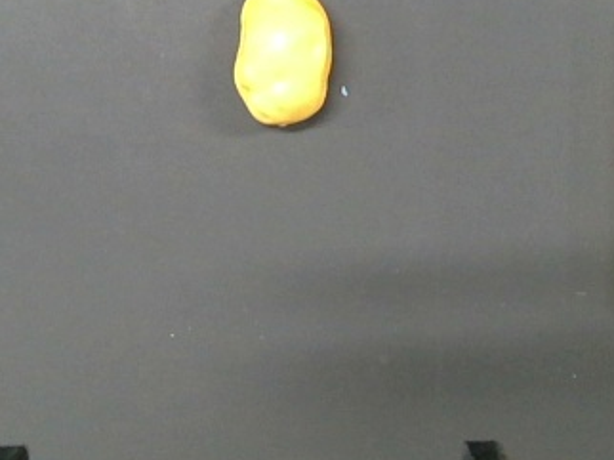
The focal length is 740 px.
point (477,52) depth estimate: 20.6 inches
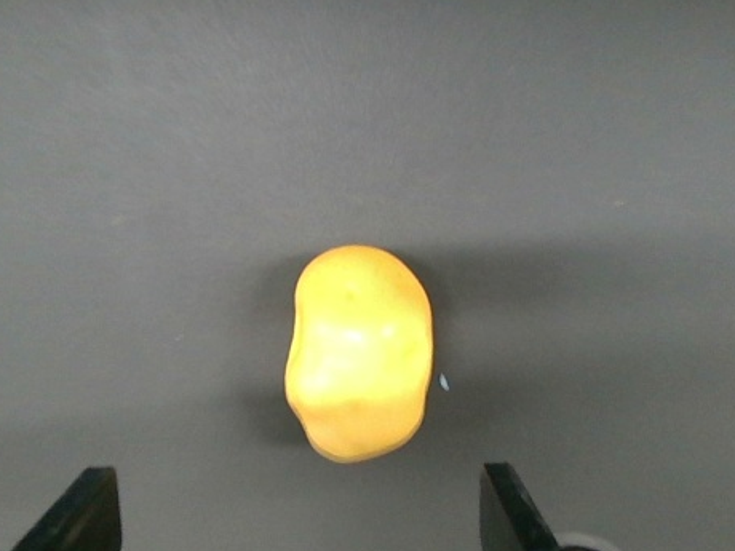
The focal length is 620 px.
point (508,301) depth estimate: 11.8 inches
